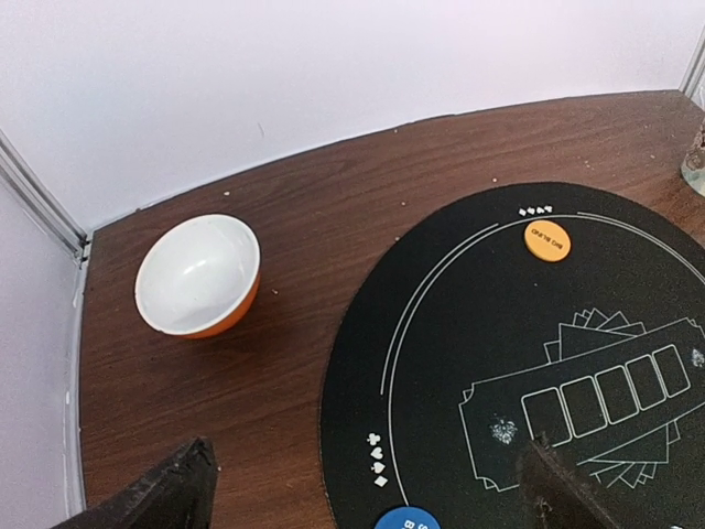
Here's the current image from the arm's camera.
- Which side, left or right, should the arm veer to deliberately nudge the orange disc?
- Right.
- Would the orange disc have to move leftward in the picture to reach its centre?
- Yes.
